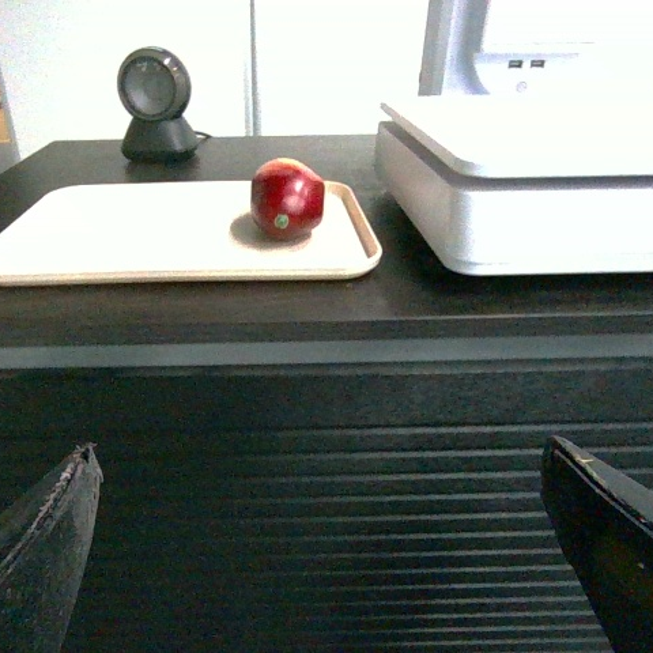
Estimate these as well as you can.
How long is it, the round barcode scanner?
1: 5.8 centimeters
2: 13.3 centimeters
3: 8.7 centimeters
2
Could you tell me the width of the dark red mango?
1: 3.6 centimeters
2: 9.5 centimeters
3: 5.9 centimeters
3
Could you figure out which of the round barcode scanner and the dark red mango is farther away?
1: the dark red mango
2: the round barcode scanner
2
